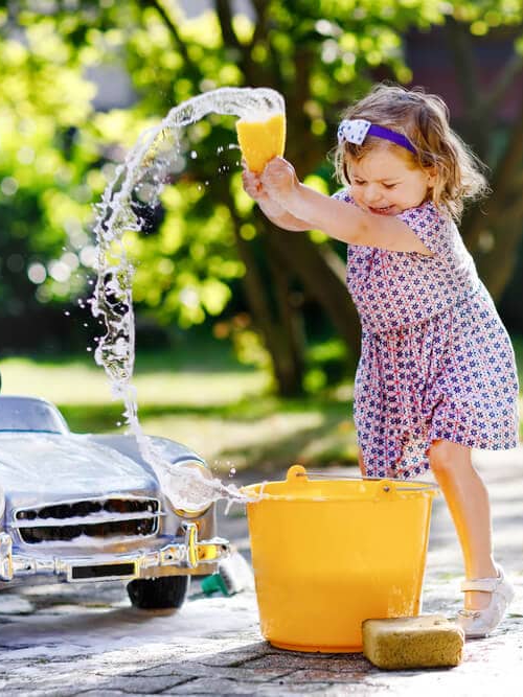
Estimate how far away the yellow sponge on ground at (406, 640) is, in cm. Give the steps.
Endpoints: (362, 646), (464, 640)
Physical span ≈ 25.8 cm
Apparent span = √((464 − 362)² + (646 − 640)²) = 102 px
Focal length ≈ 2380 px
Depth = focal length × physical span / apparent span = 2380 × 25.8 / 102 = 602.0 cm
